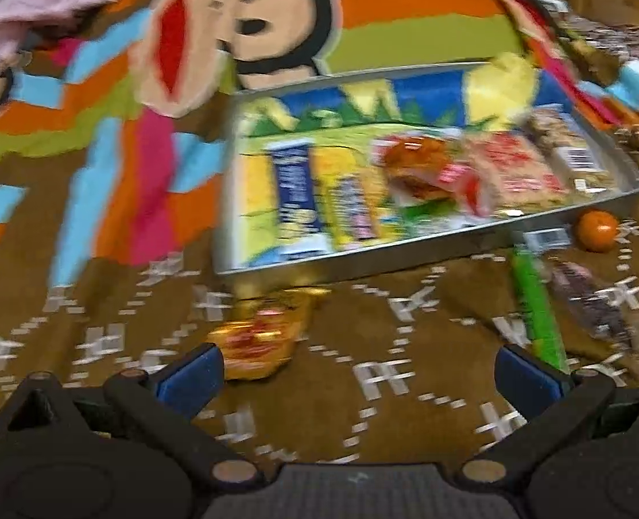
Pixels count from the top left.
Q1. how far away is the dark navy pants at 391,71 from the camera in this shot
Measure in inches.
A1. not visible

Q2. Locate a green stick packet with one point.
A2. 535,306

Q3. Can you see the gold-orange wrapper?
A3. yep

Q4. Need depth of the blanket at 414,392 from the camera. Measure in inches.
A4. roughly 8.5 inches

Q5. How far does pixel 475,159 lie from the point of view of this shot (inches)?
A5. roughly 12.5 inches

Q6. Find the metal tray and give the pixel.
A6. 414,251

